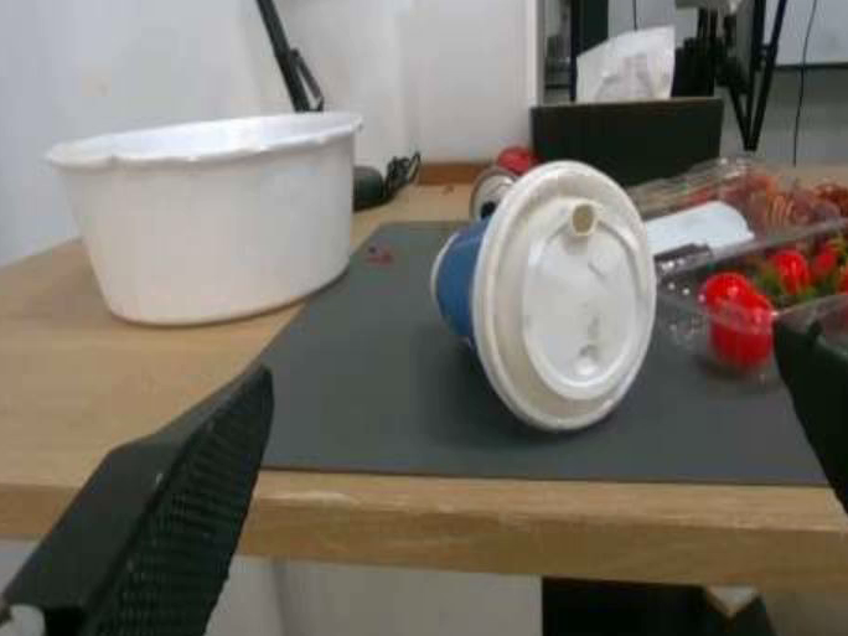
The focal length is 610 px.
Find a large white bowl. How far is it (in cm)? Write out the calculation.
Pixel: (208, 211)
Edge pixels: (81, 238), (352, 202)
Size in the image = sqrt((352 - 81)**2 + (238 - 202)**2) = 273 px
Physical size ~ 18.4 cm
Depth = focal length * physical size / size in the image = 610 * 18.4 / 273 = 41.1 cm
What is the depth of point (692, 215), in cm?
45.7
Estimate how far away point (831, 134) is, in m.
2.686
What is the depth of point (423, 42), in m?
0.784
